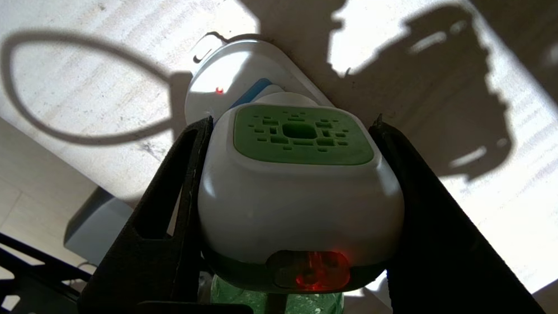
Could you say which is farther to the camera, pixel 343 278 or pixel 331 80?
pixel 331 80

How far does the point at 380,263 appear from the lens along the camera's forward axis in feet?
0.283

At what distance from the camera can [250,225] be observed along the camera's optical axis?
0.255 ft

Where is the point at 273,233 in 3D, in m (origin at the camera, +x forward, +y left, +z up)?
(0.078, 0.001, -0.016)

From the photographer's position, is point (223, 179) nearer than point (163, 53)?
Yes

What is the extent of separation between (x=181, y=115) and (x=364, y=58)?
0.313ft

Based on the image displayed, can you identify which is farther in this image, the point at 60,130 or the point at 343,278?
the point at 60,130

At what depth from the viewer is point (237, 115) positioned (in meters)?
0.099

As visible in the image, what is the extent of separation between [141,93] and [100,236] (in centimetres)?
77.8

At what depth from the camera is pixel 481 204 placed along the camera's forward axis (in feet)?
0.693

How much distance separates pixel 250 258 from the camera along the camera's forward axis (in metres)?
0.080

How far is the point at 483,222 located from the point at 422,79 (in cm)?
9.9

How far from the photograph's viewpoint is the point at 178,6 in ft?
0.523

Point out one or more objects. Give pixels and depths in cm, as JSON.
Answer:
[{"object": "power strip", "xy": [237, 73], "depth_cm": 16.0}, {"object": "pale table", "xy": [70, 6], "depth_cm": 15.6}]

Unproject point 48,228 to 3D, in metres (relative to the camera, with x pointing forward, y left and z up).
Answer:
(1.144, 0.750, -0.235)

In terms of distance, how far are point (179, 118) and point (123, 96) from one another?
30 millimetres

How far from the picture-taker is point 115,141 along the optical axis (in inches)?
7.61

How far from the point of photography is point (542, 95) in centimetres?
18.1
